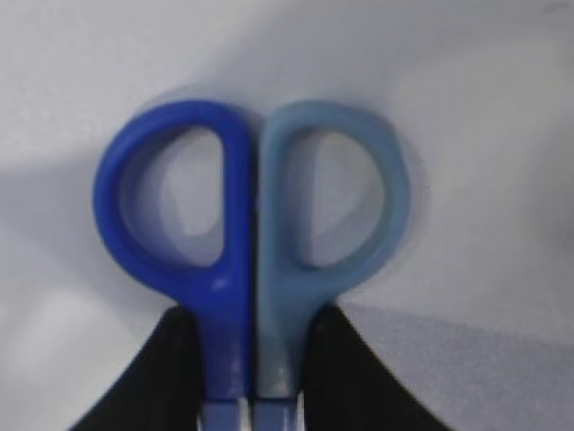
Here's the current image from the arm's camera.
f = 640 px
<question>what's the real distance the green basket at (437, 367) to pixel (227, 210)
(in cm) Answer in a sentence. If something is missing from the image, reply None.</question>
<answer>None</answer>
